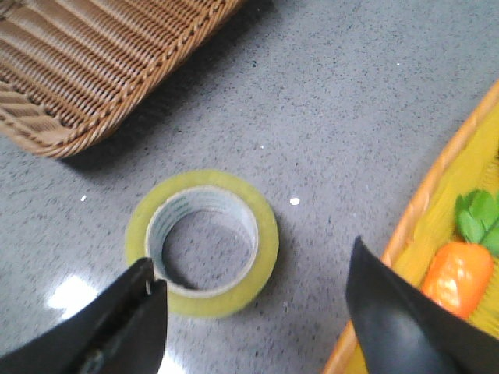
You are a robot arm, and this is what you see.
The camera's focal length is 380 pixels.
1. Which half of the photo should I crop off to remove the part of the basket at (80, 60), right or left?
Left
2. If this image were spun half a turn, would the gripper appear left of the tape?
Yes
